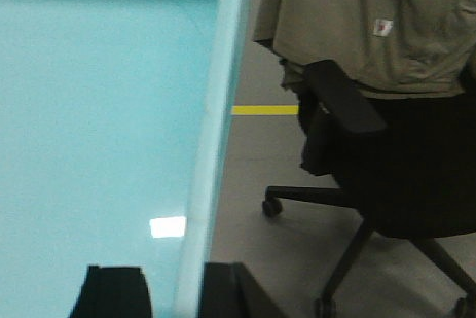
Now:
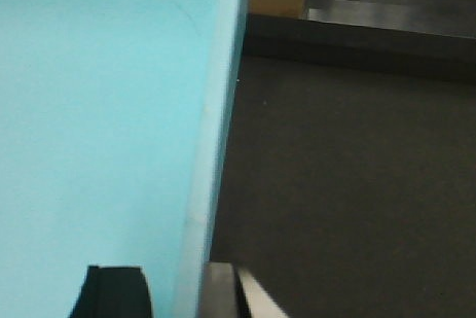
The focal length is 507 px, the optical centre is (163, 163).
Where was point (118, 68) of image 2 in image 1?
[136, 49]
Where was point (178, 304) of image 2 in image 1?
moved
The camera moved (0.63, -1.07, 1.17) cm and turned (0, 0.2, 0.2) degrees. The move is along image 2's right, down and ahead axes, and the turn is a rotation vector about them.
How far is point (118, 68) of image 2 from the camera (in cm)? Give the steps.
Match in image 1: (136, 49)
Lens distortion: small
Without the rotation = (136, 49) rotated by (0, -0.2, -0.2) degrees = (134, 49)
Parallax in y = 49 - 68 = -19 px
Pixels from centre = 49 - 163 = -114 px
Depth = (focal length * move down - pixels from centre * move ahead) / parallax = (507 * (-1.07) - (-114) * 1.17) / (-19) = (-542.49 - (-133.38)) / (-19) = -409.11 / (-19) = 21.5 cm
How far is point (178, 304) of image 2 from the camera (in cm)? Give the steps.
Match in image 1: it moved, so can't triangulate
Depth: about 10.4 cm
